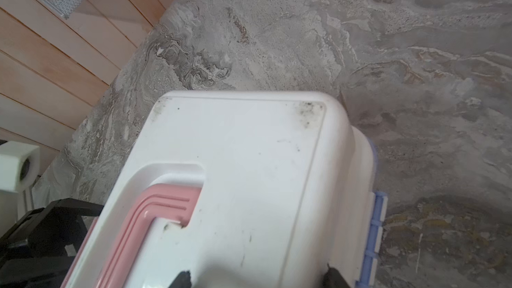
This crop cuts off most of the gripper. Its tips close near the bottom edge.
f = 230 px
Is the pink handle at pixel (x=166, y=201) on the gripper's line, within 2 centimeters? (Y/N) N.
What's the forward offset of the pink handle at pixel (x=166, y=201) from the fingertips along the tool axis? 0.042 meters.
